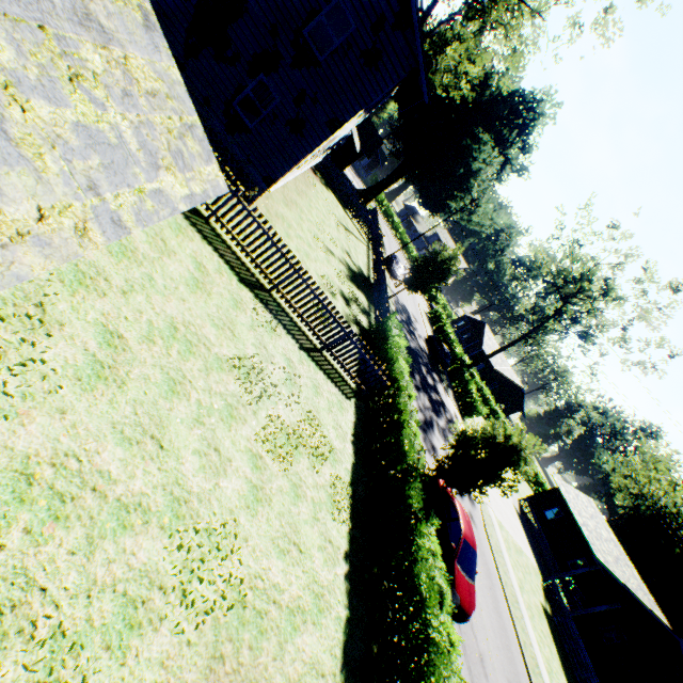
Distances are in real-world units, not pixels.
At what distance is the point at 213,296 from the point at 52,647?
7506mm

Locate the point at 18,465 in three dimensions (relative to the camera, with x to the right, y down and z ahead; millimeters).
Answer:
(-4195, 1616, 4438)

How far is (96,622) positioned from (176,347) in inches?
189

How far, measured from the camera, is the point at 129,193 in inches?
71.7

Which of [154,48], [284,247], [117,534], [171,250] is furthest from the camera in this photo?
[284,247]

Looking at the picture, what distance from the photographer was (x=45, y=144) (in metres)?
1.41

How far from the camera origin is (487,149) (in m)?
40.8

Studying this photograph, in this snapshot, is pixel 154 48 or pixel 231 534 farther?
pixel 231 534

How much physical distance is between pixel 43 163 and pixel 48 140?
131 millimetres

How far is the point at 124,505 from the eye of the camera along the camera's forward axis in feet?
17.2

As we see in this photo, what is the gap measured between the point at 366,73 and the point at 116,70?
13.4m

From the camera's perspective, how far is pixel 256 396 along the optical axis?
901 cm

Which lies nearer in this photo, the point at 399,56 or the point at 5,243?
the point at 5,243

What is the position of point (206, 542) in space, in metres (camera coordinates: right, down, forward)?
(-2.38, 3.55, 6.03)

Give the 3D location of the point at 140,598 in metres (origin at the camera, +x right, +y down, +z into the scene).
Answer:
(-2.85, 3.63, 4.84)

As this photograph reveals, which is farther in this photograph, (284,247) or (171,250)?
(284,247)

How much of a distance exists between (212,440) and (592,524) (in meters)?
41.7

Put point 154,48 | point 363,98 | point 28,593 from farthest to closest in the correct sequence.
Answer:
point 363,98
point 28,593
point 154,48

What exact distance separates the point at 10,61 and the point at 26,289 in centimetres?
572

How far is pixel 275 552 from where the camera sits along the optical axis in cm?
718

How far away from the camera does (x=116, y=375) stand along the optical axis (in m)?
6.15

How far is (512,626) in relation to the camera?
17000 mm

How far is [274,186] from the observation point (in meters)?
15.3
